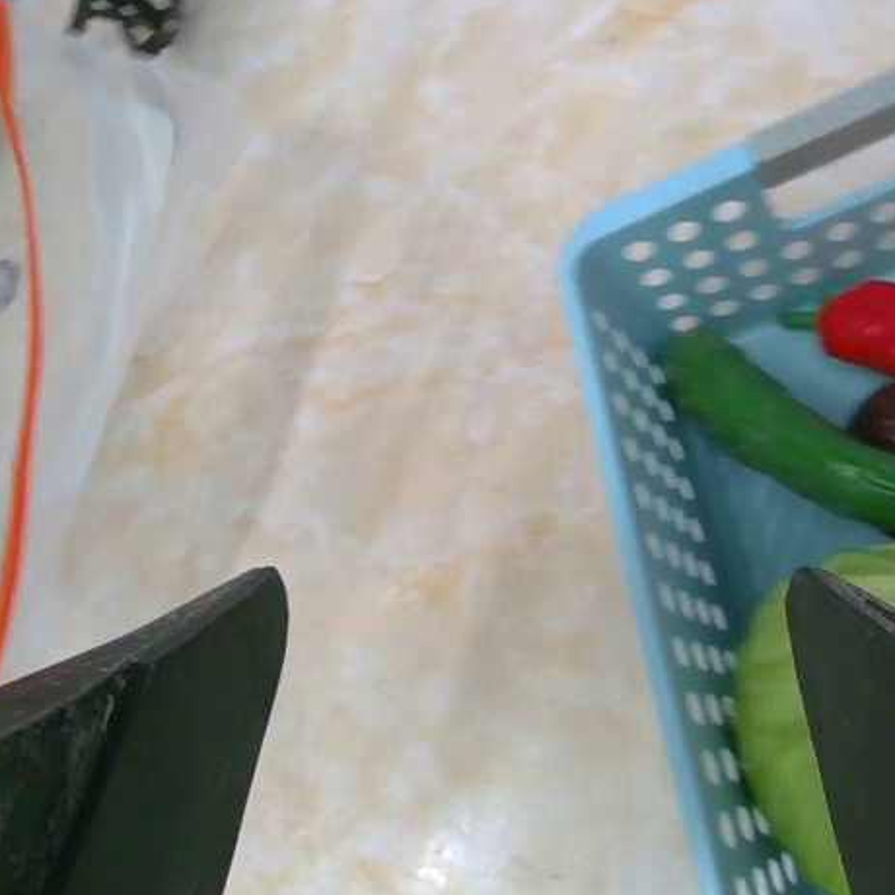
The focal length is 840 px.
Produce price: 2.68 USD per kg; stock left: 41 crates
Along the approach direction, how far is the light-blue basket at x=627, y=442 past the fingertips in millimeters? Format: JSON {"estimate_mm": 82}
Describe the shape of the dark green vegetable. It is long and roughly cylindrical with a rounded end.
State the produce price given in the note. 2.68 USD per kg
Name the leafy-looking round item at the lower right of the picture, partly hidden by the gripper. It looks like a green cabbage or a similar head of lettuce.
Which way is the light-blue basket at x=627, y=442 from the gripper, left or right? Format: JSON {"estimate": "right"}
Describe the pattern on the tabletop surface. Cream and tan marbling
